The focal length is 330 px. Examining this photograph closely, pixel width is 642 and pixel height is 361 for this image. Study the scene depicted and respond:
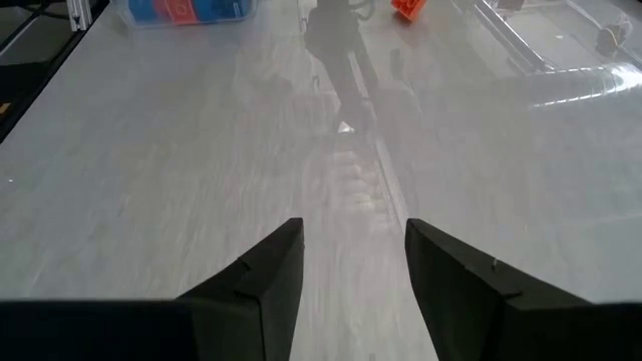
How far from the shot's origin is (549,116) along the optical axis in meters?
0.290

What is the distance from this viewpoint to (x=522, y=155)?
0.263 meters

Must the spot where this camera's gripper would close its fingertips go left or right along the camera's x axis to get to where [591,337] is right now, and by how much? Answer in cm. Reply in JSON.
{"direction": "right", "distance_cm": 2.3}

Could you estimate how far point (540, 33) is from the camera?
14.96 inches

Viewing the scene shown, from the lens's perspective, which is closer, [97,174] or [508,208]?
[508,208]

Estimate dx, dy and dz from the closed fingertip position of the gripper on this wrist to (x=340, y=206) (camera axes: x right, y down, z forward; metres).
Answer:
(0.006, 0.001, 0.133)

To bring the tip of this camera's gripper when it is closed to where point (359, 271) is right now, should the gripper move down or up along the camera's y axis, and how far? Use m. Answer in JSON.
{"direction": "down", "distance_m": 0.040}

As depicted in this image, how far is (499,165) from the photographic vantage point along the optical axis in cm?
25.8

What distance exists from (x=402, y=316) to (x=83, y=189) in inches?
10.45

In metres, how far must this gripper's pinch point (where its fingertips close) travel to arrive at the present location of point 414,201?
0.146

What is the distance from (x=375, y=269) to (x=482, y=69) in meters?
0.255

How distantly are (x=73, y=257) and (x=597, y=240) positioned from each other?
35.7cm

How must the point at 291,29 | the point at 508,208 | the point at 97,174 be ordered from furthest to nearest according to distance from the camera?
the point at 291,29
the point at 97,174
the point at 508,208

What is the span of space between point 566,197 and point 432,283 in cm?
21.4

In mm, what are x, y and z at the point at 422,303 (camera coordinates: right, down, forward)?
(29, 35, 91)

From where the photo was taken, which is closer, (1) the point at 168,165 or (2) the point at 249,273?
(2) the point at 249,273

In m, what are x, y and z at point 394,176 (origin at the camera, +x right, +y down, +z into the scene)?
(0.060, -0.002, 0.257)

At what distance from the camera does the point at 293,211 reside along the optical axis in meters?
0.242

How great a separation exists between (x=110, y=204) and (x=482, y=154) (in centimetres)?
30.0

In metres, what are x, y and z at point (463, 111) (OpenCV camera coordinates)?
(0.134, -0.063, 0.301)

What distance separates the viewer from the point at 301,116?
0.309m

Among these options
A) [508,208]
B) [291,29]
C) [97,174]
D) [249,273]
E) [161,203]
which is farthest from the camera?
[291,29]

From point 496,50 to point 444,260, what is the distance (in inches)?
14.54

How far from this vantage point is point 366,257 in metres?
0.215

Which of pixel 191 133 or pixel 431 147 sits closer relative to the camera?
pixel 431 147

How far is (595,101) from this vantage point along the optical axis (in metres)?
0.300

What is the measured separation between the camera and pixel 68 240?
0.236 meters
